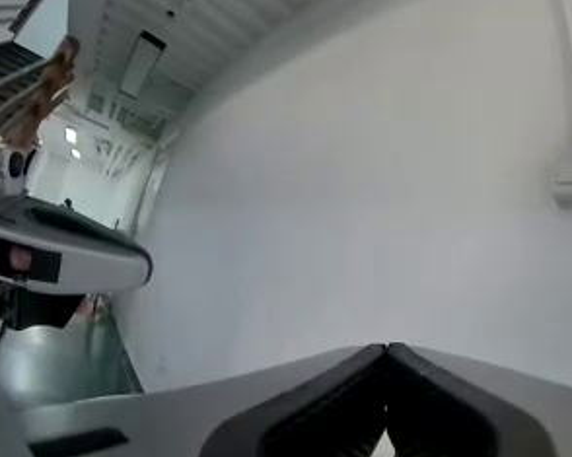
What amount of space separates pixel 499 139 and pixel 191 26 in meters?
2.344

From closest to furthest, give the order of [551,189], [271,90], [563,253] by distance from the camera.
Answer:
[563,253]
[551,189]
[271,90]

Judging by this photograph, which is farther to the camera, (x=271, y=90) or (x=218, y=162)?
(x=218, y=162)

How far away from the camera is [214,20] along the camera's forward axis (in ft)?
6.126

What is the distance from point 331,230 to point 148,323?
1.772 meters

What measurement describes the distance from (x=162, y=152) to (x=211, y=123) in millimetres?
1550

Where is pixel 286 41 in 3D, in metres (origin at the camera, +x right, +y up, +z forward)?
(-0.049, 1.017, 1.475)

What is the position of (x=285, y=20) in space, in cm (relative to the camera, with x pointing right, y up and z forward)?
(-8.6, 132.0, 167.5)

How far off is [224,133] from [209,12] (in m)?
0.928

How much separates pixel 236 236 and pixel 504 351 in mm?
1023

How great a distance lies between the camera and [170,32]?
2.137 m

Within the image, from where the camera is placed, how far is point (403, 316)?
53.7 centimetres

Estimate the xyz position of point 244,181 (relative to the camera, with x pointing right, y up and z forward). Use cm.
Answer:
(-18.3, 19.8, 130.3)

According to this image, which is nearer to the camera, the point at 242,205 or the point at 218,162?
the point at 242,205

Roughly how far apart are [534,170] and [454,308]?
292mm

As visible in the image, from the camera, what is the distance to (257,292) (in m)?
0.992

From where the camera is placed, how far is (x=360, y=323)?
62.2 cm

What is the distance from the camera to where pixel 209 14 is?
1.820 meters

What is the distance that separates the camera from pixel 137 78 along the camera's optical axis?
2381 mm

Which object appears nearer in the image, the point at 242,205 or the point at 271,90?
the point at 242,205

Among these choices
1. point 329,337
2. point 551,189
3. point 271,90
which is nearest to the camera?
point 551,189

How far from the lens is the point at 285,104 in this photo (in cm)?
121.9

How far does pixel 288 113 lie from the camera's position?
45.66 inches
